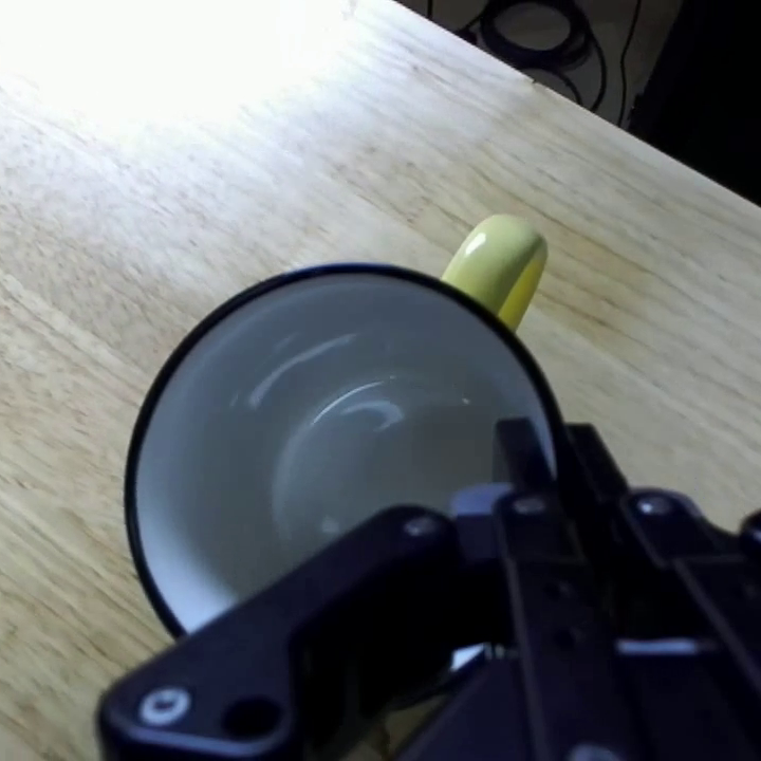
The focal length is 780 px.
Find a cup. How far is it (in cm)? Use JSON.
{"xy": [334, 392], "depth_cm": 19.0}
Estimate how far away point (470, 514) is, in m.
0.14
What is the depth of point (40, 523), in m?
0.25
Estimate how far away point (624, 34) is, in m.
1.24
